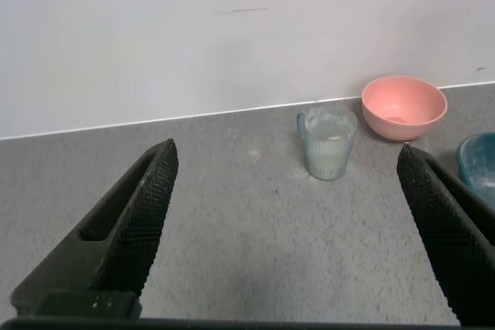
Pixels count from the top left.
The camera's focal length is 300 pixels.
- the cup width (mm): 77
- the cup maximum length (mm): 125
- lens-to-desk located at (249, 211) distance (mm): 498
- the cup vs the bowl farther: bowl
